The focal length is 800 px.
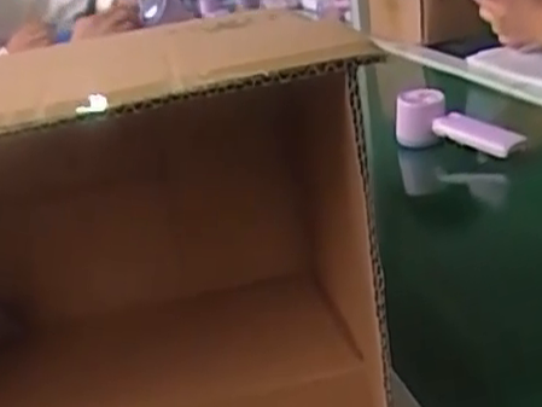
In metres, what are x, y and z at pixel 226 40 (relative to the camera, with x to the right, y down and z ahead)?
(-0.028, -0.100, 0.496)

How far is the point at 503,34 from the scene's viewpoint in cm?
133.2

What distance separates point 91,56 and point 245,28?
0.14m

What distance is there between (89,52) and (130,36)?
0.03m

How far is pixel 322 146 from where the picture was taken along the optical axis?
444 mm

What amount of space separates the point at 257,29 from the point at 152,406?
0.24 meters

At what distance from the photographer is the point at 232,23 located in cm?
47.5

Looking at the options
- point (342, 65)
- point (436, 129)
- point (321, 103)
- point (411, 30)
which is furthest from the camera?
point (411, 30)

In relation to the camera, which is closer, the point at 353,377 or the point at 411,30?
the point at 353,377

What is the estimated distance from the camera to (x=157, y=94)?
32.5 centimetres

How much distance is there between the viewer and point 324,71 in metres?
0.34

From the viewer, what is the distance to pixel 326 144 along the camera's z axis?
442mm

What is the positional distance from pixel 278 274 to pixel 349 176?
160 millimetres

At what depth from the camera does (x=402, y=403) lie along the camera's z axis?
457 mm

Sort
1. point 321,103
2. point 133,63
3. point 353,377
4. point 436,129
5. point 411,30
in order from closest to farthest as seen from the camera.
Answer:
point 321,103 → point 353,377 → point 133,63 → point 436,129 → point 411,30

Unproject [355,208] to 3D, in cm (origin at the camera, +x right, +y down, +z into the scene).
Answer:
(5.5, 0.3, 52.8)

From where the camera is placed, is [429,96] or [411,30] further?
[411,30]

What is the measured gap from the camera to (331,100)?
37.9 cm

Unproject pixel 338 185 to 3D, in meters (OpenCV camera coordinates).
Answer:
(0.042, -0.011, 0.501)

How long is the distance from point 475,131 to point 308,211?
17.22 inches

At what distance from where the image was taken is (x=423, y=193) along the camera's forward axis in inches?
37.69

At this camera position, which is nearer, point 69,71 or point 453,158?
point 69,71

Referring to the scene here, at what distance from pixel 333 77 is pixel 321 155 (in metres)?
0.11
